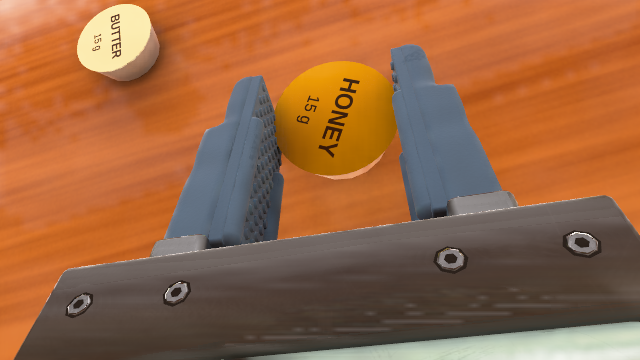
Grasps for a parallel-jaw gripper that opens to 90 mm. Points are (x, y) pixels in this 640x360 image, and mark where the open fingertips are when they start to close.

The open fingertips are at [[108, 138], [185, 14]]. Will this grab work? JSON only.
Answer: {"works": false, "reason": "slips"}

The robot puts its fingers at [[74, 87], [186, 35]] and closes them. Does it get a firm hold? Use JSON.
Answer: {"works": true}

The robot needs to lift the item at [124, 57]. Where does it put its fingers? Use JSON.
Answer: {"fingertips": [[84, 90], [171, 13]]}

